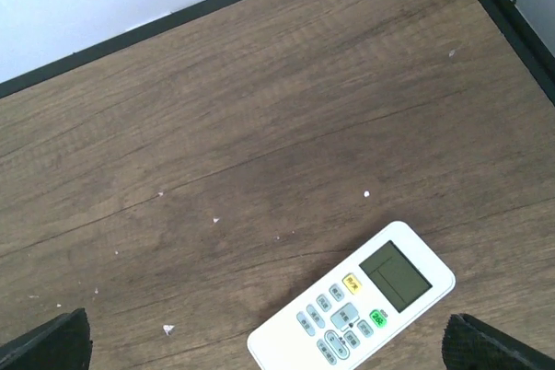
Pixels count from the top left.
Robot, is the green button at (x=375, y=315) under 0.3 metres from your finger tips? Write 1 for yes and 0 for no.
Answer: 1
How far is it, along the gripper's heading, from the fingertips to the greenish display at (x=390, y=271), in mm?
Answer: 120 millimetres
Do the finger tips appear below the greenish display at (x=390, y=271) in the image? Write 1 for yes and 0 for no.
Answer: 1
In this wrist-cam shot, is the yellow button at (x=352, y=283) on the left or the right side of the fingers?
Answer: Right
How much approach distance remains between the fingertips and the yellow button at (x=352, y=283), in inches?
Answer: 4.6 inches
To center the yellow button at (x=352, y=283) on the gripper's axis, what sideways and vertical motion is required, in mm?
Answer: 51 millimetres to the right, 69 millimetres down
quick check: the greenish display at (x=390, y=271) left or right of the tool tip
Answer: Right
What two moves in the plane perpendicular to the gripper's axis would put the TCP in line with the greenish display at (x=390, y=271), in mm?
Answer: 76 millimetres to the right, 63 millimetres down
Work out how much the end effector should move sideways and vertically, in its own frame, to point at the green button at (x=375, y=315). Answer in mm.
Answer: 64 millimetres to the right, 83 millimetres down
